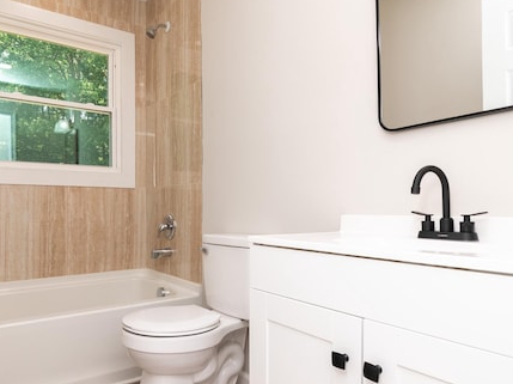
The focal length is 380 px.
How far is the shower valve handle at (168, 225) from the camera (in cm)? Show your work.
Edge pixels: (168, 214), (168, 239)
True size ≈ 17.4 cm
Size in the image = 239 − 214 = 25 px
Distance from the camera = focal length × true size ÷ size in the image = 380 × 17.4 ÷ 25 = 264.5 cm
